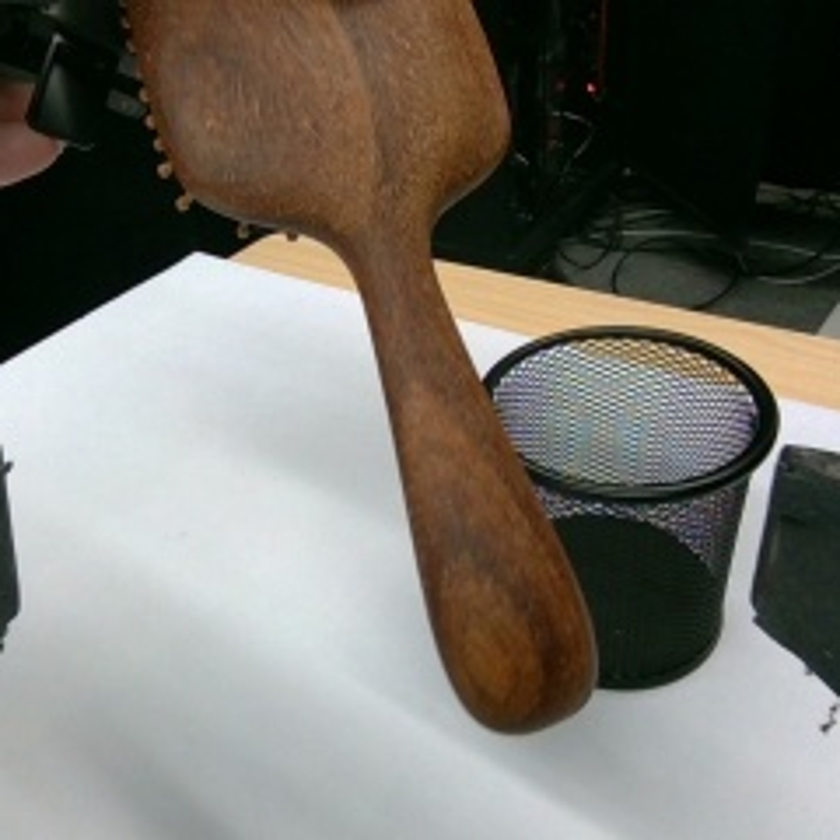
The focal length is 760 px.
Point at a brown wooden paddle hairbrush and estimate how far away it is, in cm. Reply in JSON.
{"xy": [327, 103], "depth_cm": 15.5}
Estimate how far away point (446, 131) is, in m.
0.158
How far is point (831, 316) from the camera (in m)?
1.431
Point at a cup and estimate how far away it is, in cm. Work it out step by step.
Pixel: (638, 411)
Edges: (606, 329), (720, 630)
Size in the image = sqrt((720 - 606)^2 + (630 - 329)^2) = 322 px
Real size ≈ 11.4 cm
Depth = focal length * real size / size in the image = 760 * 11.4 / 322 = 26.9 cm
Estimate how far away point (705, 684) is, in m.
0.265
